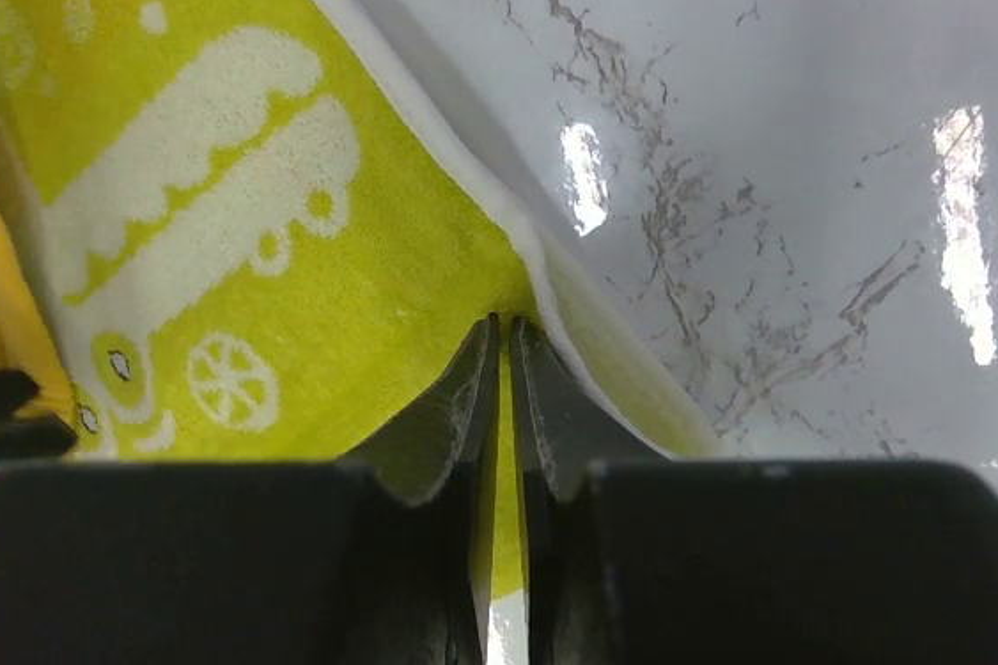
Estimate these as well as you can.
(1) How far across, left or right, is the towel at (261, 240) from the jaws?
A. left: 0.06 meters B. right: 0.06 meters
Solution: A
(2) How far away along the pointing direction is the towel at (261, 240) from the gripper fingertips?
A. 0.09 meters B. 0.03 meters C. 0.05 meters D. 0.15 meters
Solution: B
